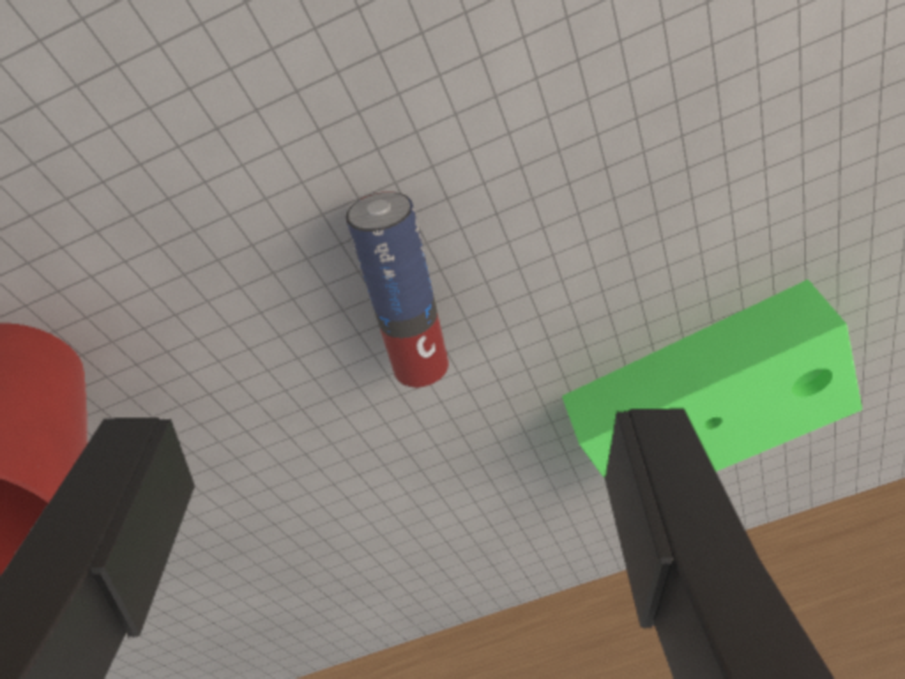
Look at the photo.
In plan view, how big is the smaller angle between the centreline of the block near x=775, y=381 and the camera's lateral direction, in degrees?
29°
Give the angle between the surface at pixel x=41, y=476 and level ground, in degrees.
86°
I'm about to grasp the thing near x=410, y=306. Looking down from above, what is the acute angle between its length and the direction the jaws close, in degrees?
82°
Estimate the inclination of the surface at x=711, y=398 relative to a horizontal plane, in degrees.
0°
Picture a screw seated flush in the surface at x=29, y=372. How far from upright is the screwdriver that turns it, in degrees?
78°
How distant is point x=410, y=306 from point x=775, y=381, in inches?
6 inches
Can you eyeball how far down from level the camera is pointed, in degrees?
47°
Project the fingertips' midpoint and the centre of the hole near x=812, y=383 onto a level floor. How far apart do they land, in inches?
8 inches
